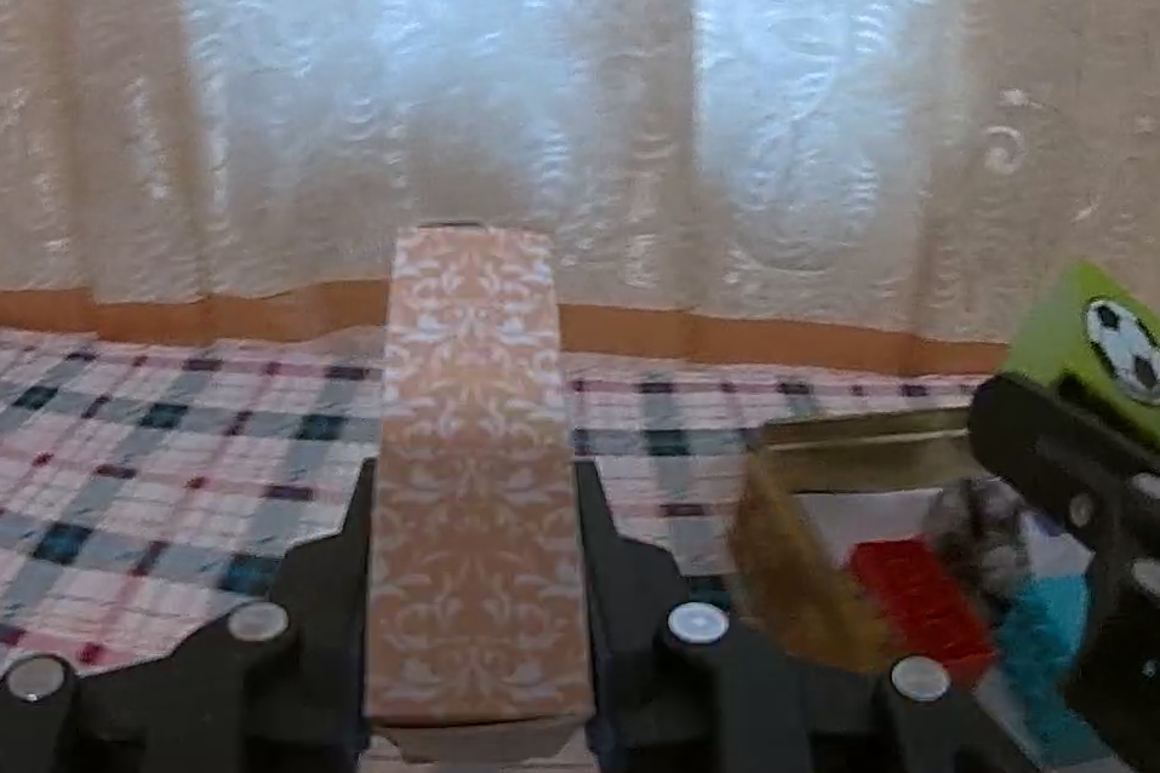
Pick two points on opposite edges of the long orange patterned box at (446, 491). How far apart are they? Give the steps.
Real span ~ 2.5 cm
Endpoints: (373, 491), (576, 491)
Apparent span = 576 - 373 = 203 px
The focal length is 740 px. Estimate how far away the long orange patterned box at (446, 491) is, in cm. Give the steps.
Depth = focal length * real span / apparent span = 740 * 2.5 / 203 = 9.1 cm
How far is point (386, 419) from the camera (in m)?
0.096
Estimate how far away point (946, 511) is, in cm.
22.6
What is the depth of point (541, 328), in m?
0.107
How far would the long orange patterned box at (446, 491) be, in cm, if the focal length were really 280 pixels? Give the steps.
Depth = focal length * real span / apparent span = 280 * 2.5 / 203 = 3.4 cm
